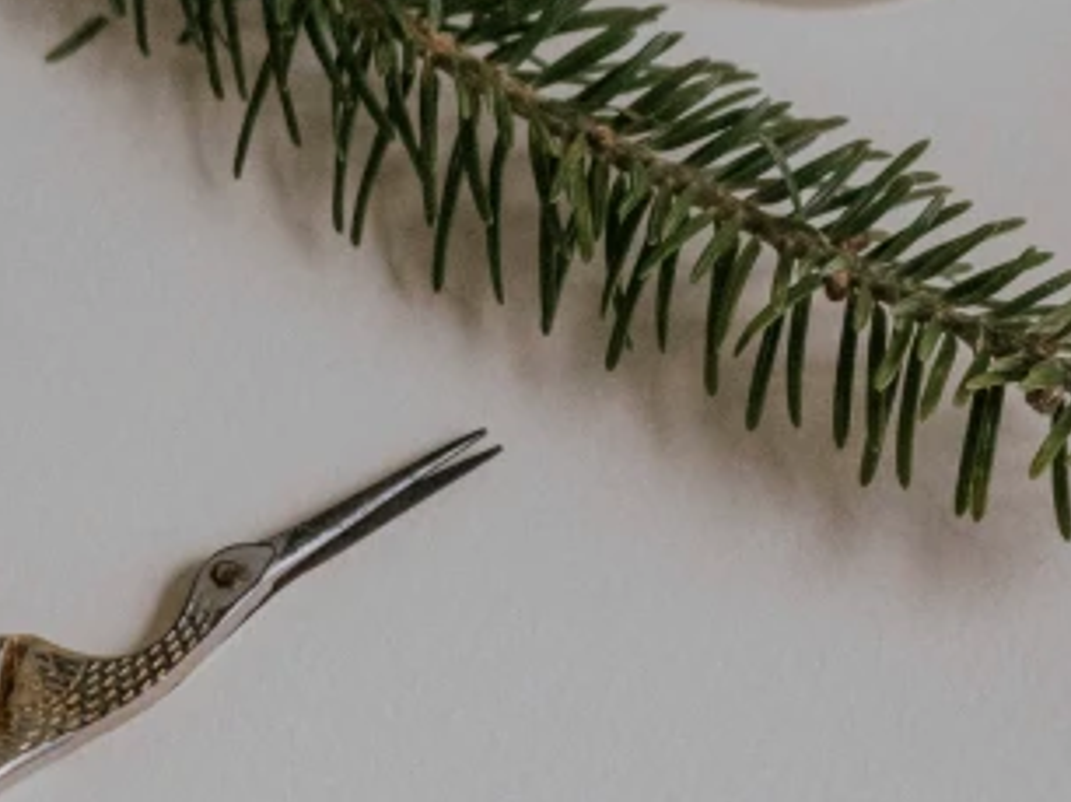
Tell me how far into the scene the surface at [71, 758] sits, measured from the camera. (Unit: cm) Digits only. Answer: 42
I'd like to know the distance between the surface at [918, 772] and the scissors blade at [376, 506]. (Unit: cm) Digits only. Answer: 6
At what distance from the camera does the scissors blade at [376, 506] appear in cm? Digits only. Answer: 43
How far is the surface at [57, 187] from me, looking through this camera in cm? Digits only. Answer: 45
